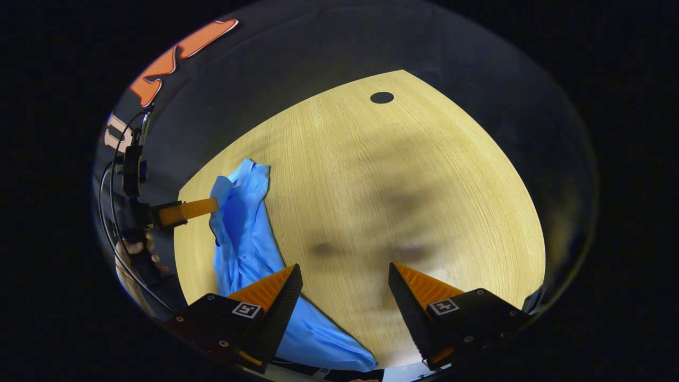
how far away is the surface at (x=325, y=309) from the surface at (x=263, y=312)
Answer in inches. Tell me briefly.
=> Just about 7.0 inches.
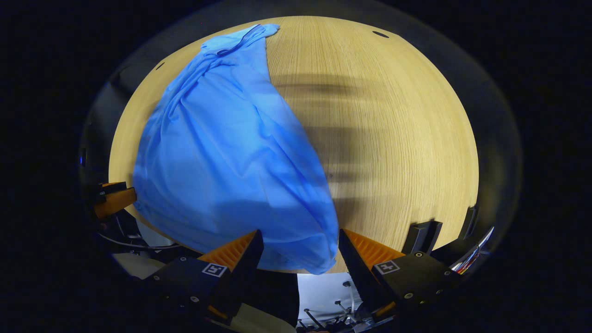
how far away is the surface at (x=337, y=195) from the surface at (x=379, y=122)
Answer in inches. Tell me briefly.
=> Just about 4.2 inches.
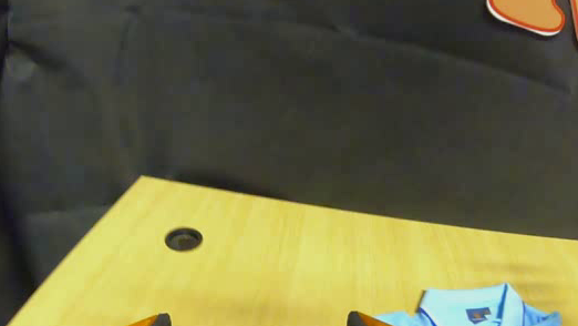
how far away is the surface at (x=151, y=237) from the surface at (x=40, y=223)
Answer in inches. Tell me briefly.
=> Just about 11.4 inches.
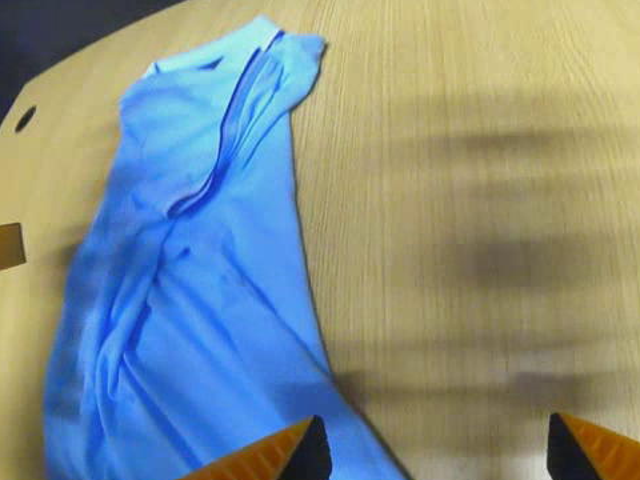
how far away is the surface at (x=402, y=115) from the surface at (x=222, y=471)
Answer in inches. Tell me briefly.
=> Just about 9.8 inches.
